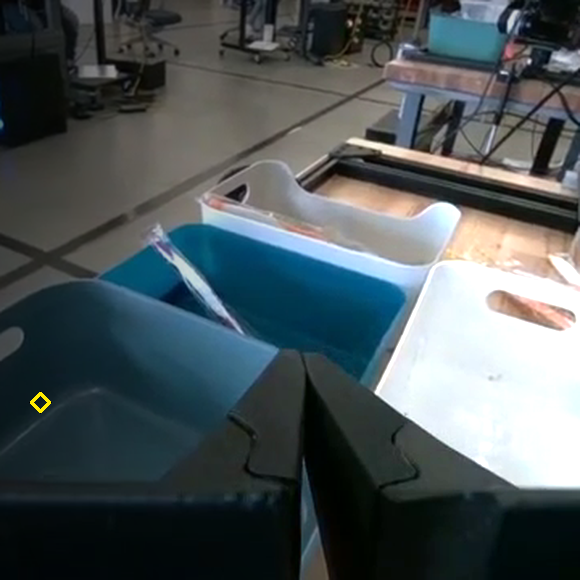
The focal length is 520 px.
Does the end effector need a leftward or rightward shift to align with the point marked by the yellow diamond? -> left
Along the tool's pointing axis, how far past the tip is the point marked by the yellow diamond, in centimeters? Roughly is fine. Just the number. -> 18
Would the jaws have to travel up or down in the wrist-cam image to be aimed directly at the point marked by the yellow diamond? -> down
